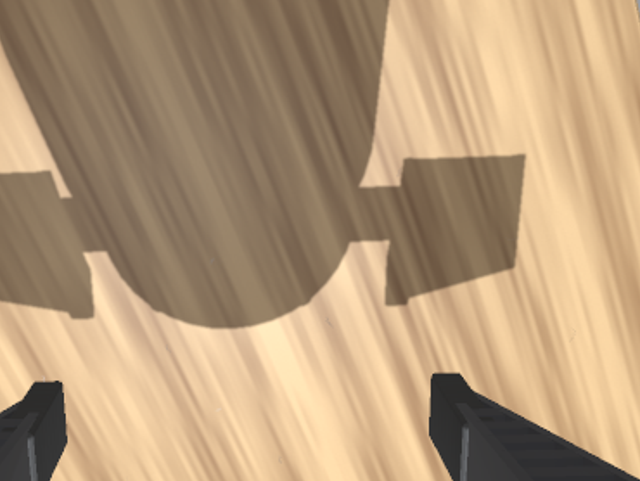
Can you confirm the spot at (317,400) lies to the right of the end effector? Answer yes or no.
yes
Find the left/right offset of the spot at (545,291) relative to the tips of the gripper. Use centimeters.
For the spot at (545,291): 8.9cm to the right.
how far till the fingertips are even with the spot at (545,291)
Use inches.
That'd be 1.8in.
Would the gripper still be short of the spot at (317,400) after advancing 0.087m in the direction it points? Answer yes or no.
no
